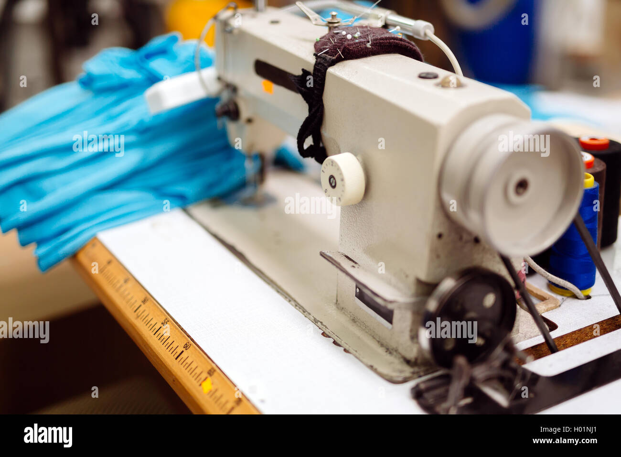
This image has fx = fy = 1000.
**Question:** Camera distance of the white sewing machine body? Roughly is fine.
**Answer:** 862 millimeters

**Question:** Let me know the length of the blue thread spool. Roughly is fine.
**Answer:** 122 millimeters

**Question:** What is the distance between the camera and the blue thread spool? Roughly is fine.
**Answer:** 986 millimeters

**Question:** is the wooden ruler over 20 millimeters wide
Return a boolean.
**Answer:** True

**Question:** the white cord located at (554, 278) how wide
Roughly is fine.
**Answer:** 7 millimeters

